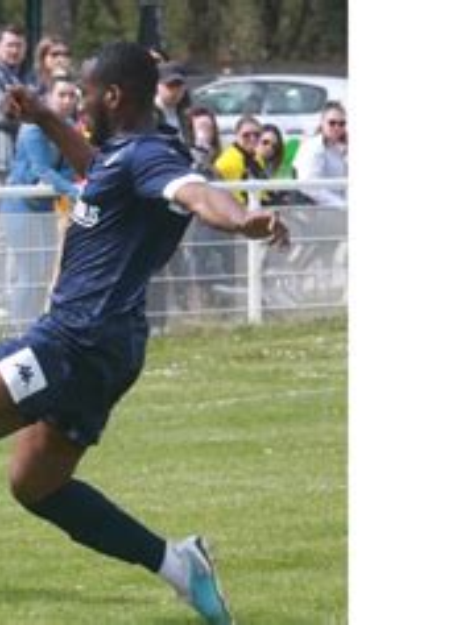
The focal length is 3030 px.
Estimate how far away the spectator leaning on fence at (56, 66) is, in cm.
2129.7
